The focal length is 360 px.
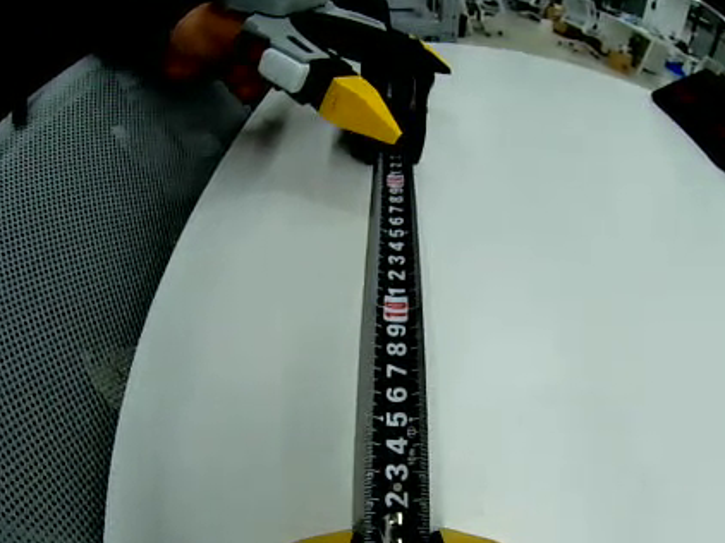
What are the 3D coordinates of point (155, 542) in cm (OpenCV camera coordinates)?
(-9.4, 10.7, 10.5)

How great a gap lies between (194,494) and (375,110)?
0.687 ft

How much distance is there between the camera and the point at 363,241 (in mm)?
202

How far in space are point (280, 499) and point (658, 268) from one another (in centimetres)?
25.4

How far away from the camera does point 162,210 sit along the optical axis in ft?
0.809

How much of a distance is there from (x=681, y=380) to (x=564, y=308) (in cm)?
8.1

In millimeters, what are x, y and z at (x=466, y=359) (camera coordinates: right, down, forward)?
(46, 38, 151)

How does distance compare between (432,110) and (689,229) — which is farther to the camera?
(432,110)

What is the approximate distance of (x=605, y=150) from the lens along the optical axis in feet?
0.897

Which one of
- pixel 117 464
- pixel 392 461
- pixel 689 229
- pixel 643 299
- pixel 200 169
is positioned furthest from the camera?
pixel 200 169

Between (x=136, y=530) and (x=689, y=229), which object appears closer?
(x=136, y=530)

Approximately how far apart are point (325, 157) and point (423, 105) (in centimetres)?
8.1

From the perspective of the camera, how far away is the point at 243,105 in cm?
36.2

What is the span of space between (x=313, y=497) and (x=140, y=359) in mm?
118

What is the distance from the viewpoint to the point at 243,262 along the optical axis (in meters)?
0.200

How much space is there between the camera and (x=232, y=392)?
0.149m

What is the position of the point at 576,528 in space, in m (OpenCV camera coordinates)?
(0.084, 0.097, 0.098)

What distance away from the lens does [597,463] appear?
0.114 metres

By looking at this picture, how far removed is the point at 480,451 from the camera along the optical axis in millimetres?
125

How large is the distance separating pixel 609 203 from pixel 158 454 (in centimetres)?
31.7

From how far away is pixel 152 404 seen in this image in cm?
14.7

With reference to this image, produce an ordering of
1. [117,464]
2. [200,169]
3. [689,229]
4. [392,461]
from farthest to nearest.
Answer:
[200,169] → [689,229] → [117,464] → [392,461]

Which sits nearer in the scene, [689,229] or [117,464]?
[117,464]
